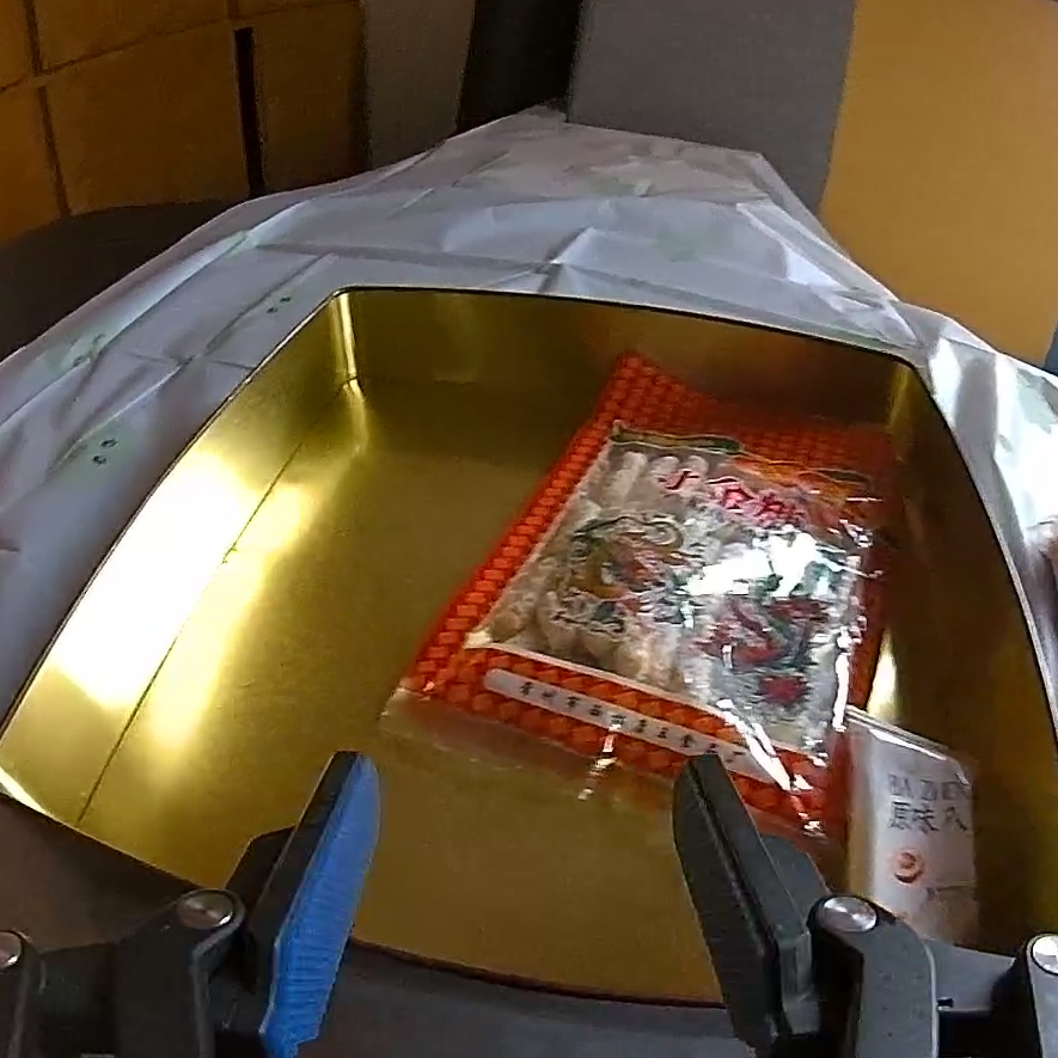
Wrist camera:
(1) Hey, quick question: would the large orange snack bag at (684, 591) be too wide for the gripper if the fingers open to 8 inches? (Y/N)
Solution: N.
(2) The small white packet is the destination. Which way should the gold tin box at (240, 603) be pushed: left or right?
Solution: Right.
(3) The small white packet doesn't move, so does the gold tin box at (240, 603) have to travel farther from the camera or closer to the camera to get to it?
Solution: Closer.
